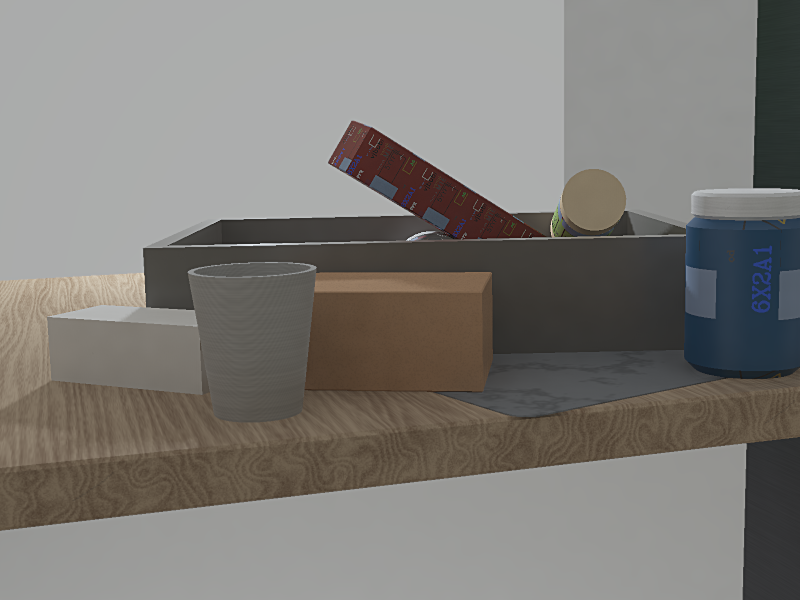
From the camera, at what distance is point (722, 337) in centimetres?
63.0

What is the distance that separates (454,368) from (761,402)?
6.72 inches

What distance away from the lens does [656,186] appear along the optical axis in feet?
17.381

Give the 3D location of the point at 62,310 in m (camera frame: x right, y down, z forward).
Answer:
(-0.295, 0.009, 0.959)

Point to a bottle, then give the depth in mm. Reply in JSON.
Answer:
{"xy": [589, 205], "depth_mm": 817}

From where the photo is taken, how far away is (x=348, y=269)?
713 millimetres

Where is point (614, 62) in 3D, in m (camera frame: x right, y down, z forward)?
(1.080, -1.196, 5.527)

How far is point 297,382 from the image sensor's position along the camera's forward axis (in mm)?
571

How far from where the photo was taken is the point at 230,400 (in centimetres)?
56.2

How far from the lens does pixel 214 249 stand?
71.0 centimetres

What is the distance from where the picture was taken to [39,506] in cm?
49.8

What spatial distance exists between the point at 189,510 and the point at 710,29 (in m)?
3.292

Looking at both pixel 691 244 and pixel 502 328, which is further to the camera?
pixel 502 328

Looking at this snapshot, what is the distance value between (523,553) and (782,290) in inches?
77.05

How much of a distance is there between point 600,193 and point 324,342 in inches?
11.53

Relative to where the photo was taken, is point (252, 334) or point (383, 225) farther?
point (383, 225)

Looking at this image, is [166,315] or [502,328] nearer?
[166,315]

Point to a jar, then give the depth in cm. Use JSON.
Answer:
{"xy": [743, 283], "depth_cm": 62.1}

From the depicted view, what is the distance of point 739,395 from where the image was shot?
60.3 centimetres
